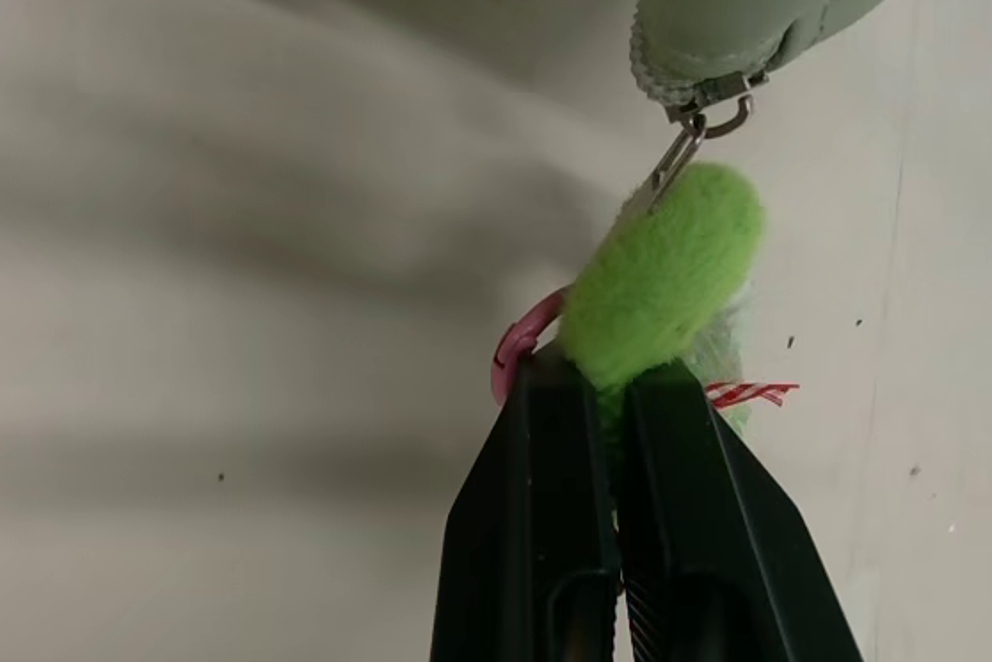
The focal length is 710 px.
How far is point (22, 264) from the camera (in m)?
0.09
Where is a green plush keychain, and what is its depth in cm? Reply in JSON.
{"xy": [667, 280], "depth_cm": 7.8}
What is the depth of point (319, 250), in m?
0.12
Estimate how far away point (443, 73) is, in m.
0.13
